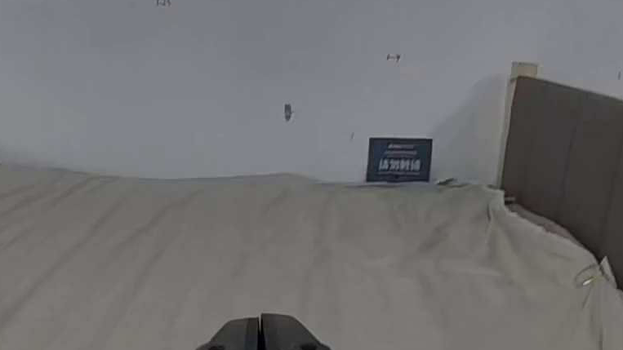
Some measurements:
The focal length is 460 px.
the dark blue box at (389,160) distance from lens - 1220 mm.
